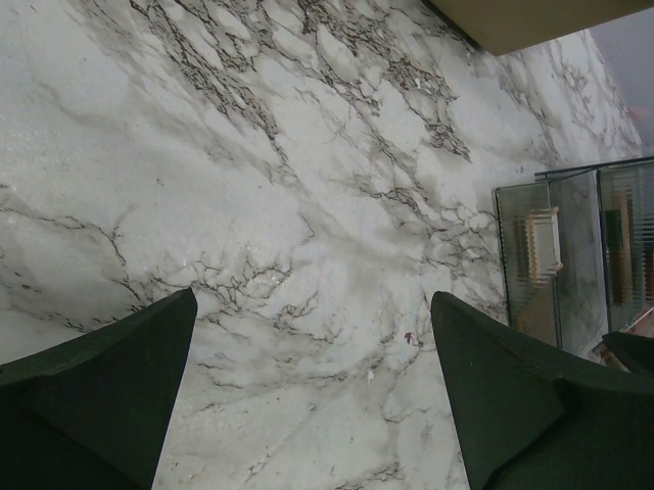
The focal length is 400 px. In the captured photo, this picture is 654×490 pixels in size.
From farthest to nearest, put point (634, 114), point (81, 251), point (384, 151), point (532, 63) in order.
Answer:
point (634, 114), point (532, 63), point (384, 151), point (81, 251)

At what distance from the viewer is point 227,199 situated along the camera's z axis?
0.208 m

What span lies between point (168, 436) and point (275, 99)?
0.184 m

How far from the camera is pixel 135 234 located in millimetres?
179

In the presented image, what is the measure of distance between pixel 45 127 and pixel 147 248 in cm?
6.2

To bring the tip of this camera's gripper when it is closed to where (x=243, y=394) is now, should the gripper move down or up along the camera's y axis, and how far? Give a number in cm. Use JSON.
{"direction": "down", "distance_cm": 5.9}

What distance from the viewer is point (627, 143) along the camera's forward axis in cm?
70.2

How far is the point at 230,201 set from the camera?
0.209m

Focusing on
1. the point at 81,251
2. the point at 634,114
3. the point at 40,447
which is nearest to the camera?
the point at 40,447

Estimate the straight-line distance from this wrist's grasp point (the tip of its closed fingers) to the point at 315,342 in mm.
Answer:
103

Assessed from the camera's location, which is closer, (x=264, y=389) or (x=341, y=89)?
(x=264, y=389)

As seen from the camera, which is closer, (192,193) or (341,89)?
(192,193)

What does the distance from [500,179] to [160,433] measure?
0.374 meters

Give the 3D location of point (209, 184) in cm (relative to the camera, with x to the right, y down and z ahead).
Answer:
(-6.1, -3.3, 20.1)

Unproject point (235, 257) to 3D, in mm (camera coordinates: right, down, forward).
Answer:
(-50, 4, 211)

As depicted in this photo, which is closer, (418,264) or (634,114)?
(418,264)

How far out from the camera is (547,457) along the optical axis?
0.235 ft

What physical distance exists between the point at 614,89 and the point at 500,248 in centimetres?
47.6

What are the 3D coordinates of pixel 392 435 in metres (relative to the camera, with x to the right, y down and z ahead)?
(0.046, 0.136, 0.292)

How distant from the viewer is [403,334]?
0.980 feet

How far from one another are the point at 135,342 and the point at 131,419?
0.019 metres

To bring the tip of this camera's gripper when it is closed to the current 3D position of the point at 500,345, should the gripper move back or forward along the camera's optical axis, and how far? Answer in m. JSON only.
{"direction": "back", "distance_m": 0.057}

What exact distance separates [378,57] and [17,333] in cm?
26.2

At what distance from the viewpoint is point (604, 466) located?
6.0 cm

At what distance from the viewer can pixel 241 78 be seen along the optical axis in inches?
8.38

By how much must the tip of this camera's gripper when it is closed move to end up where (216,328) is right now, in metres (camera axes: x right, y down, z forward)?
(-0.052, 0.021, 0.055)

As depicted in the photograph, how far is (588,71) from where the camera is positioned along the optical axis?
0.567 meters
